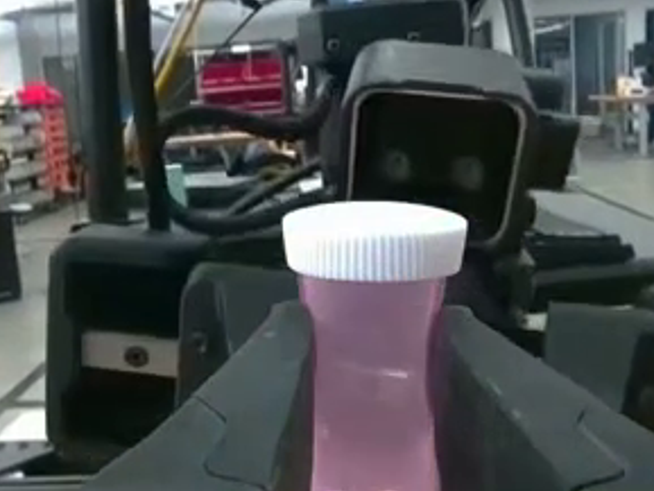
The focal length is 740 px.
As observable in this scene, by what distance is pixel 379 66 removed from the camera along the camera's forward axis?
182 millimetres

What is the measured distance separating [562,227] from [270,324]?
0.868m

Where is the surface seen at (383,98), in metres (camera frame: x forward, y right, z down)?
(0.179, 0.014, -0.036)

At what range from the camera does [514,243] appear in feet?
0.638

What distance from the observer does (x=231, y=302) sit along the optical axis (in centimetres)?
16.5

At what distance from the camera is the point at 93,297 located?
0.611 ft

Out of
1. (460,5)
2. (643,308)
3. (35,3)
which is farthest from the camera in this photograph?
(35,3)

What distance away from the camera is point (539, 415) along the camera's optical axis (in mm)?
73

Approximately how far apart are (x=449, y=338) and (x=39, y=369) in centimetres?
332.8

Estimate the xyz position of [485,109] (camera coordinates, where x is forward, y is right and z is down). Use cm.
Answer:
(17.8, 3.8, -3.3)

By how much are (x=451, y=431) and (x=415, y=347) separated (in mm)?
11

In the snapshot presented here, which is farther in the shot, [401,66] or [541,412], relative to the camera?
[401,66]

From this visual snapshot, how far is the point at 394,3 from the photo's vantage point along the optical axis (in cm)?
24.1

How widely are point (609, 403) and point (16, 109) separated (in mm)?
5042

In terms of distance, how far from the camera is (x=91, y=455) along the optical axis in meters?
0.195

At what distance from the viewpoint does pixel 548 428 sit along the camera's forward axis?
70 mm

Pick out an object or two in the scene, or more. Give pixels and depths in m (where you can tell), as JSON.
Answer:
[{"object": "cap", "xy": [376, 245], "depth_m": 0.094}, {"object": "pink see-through medicine bottle", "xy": [372, 408]}]

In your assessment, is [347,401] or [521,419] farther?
[347,401]
